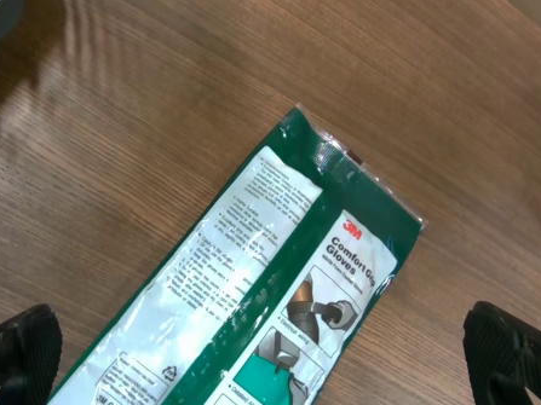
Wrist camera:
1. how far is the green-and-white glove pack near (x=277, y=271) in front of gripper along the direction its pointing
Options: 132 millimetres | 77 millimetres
132 millimetres
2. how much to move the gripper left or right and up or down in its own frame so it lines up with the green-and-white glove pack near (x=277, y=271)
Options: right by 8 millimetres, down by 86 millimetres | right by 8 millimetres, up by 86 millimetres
right by 8 millimetres, down by 86 millimetres
